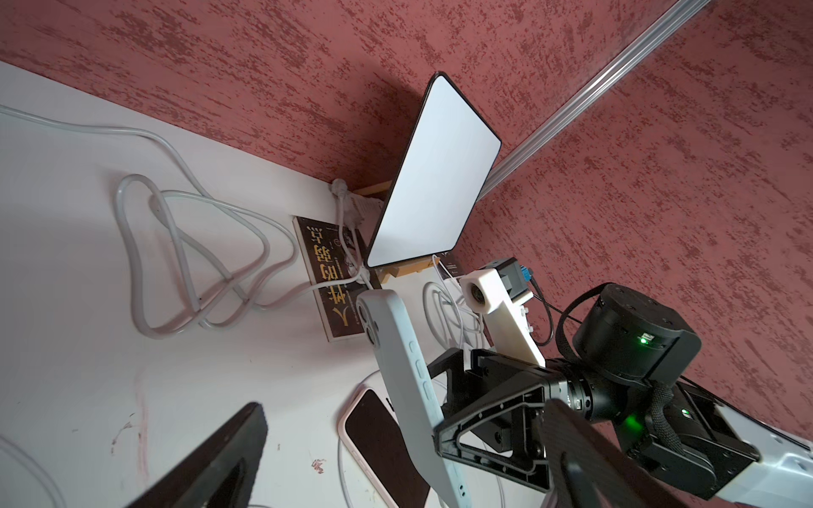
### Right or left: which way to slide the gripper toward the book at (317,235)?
Left.

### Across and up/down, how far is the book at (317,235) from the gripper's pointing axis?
0.147 m left and 0.110 m down.

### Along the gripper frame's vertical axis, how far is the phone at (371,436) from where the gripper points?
0.268 m down.

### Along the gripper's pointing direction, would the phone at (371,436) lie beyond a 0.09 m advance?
Yes.

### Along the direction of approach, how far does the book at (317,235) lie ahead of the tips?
About 0.389 m.

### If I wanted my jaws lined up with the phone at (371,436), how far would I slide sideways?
0.041 m left.

